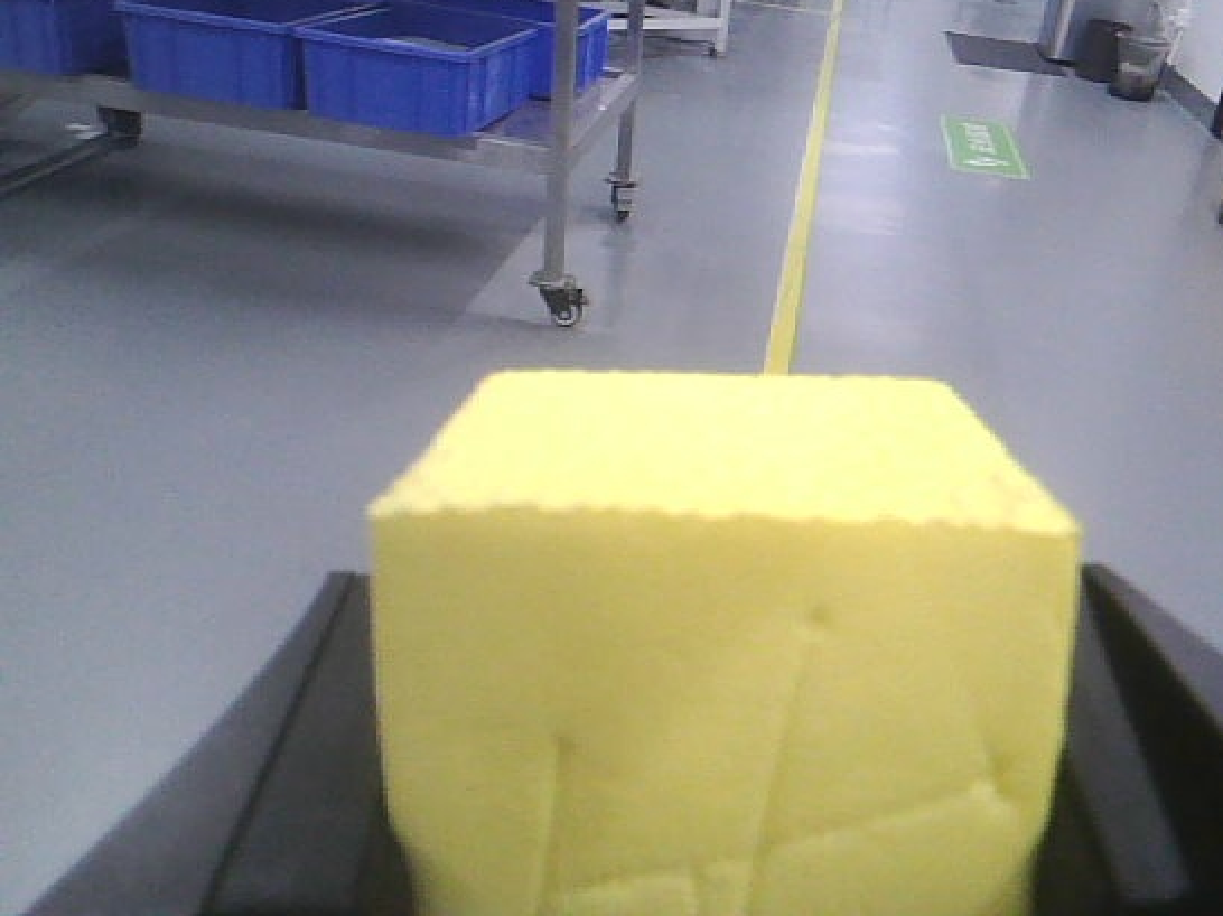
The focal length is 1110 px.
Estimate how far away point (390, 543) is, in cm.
7.5
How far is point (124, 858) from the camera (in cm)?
7.0
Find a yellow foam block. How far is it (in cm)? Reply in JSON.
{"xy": [717, 650], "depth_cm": 7.7}
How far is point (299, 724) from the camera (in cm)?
8.6
